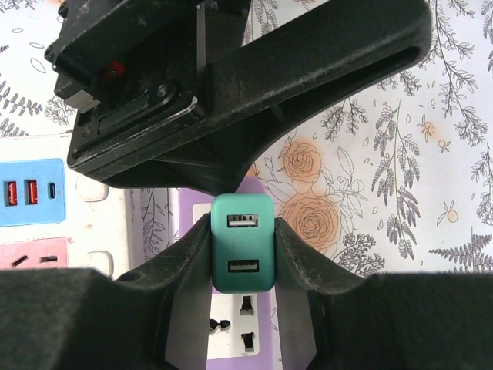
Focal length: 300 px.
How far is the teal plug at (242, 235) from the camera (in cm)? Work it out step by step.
Actual size: about 3.9 cm
Edge pixels: (242, 193), (242, 293)
Size in the image = 293 - 193 = 100 px
Depth = focal length * actual size / size in the image = 300 * 3.9 / 100 = 11.7 cm
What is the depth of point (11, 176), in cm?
15.8
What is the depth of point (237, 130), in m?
0.106
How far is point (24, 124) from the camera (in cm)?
18.9
